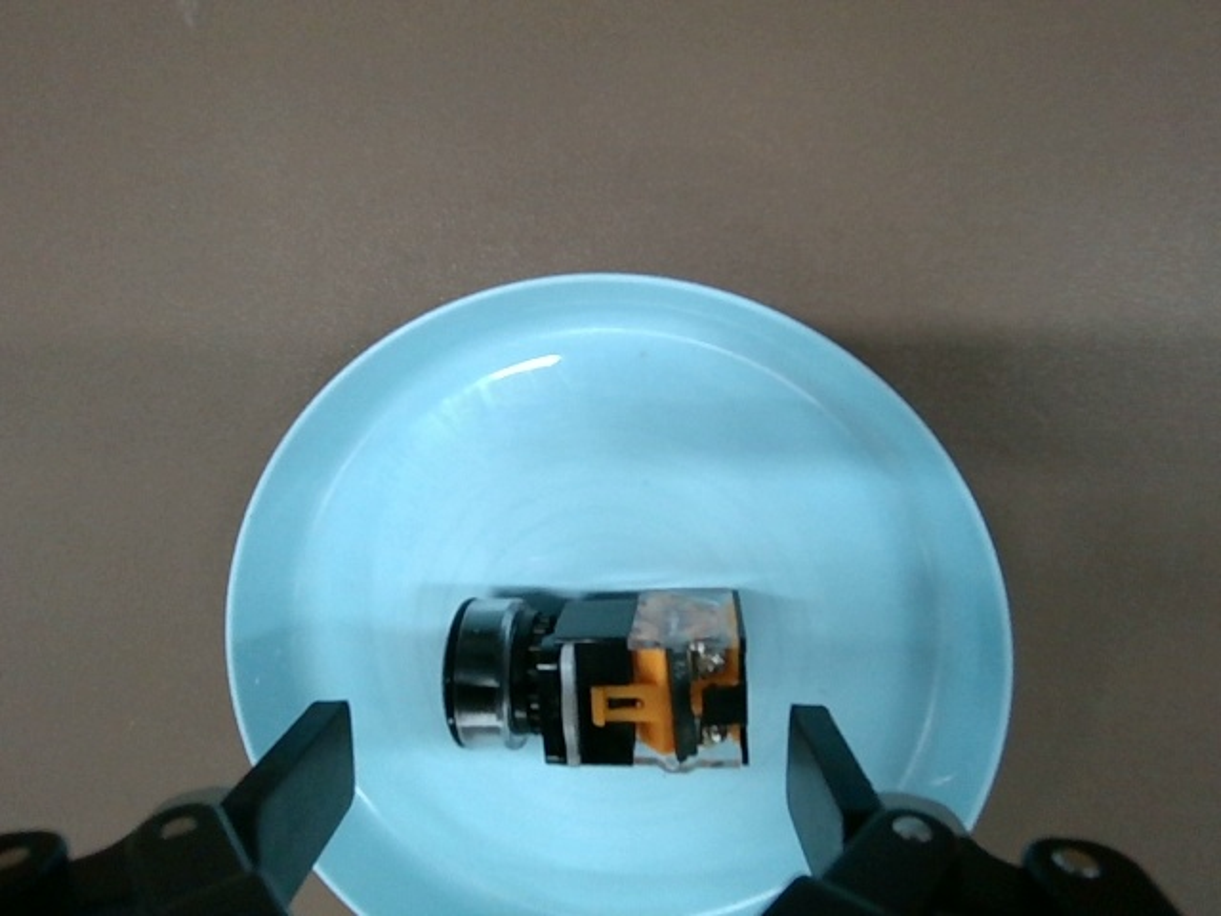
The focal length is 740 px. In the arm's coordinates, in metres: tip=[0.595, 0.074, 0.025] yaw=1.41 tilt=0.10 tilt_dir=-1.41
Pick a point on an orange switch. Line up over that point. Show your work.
Orange switch: at (601, 682)
Going straight down, the gripper lands at: (570, 745)
Gap right in the image ~ 0.008 m
Gap up in the image ~ 0.017 m
Image right, in the arm's axes = (cos(yaw), sin(yaw)) = (cos(1.41), sin(1.41)) = (0.160, 0.987)
Image up, in the arm's axes = (-sin(yaw), cos(yaw)) = (-0.987, 0.160)
Move = gap right * image right + gap up * image up = 0.008 * (0.160, 0.987) + 0.017 * (-0.987, 0.160) = (-0.015, 0.011) m
Goal = tip + move = (0.595, 0.074) + (-0.015, 0.011) = (0.580, 0.085) m
Distance to move = sqrt((-0.015)**2 + 0.011**2) = 0.019 m
Lined up already (within 0.02 m)? 0.019 < 0.02, so yes
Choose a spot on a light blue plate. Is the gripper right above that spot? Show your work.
Light blue plate: at (382, 478)
Going straight down, the gripper lands at: (570, 745)
Gap right in the image ~ -0.048 m
Gap up in the image ~ 0.057 m
Image right, in the arm's axes = (cos(yaw), sin(yaw)) = (cos(1.41), sin(1.41)) = (0.160, 0.987)
Image up, in the arm's axes = (-sin(yaw), cos(yaw)) = (-0.987, 0.160)
Move = gap right * image right + gap up * image up = -0.048 * (0.160, 0.987) + 0.057 * (-0.987, 0.160) = (-0.064, -0.038) m
Goal = tip + move = (0.595, 0.074) + (-0.064, -0.038) = (0.531, 0.036) m
Distance to move = sqrt((-0.064)**2 + (-0.038)**2) = 0.074 m
Lined up (within 0.02 m)? 0.074 >= 0.02, so no
